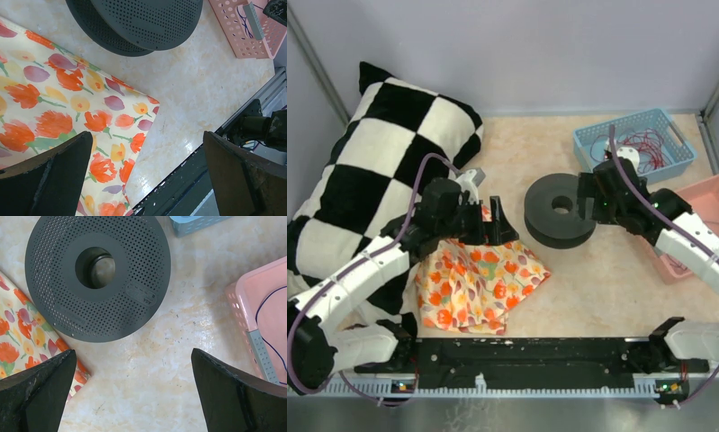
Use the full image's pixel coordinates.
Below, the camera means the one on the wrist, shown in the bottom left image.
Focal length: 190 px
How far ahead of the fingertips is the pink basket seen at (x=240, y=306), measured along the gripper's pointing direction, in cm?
8.2 cm

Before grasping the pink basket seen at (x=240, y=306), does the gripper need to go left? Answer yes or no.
no

